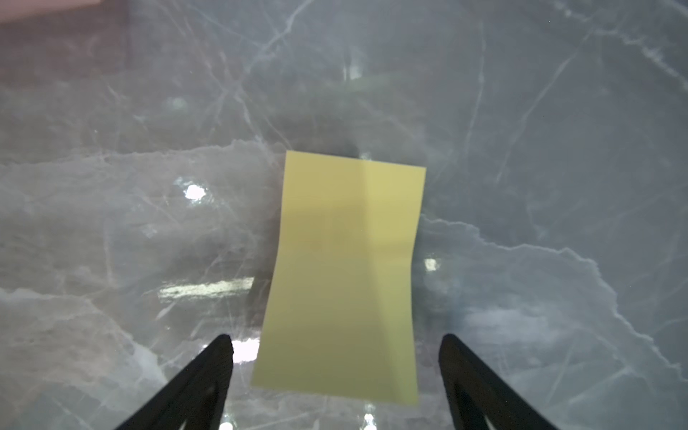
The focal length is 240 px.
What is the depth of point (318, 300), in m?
0.09
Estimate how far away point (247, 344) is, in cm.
10.9
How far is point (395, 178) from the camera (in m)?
0.09
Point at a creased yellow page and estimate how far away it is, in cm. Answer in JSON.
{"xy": [342, 275], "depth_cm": 9.1}
